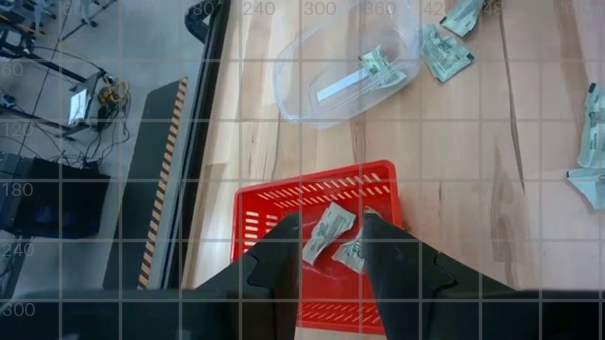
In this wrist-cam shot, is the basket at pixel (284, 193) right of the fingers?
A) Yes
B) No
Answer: B)
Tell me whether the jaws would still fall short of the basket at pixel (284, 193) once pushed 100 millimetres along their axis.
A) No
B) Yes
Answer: B)
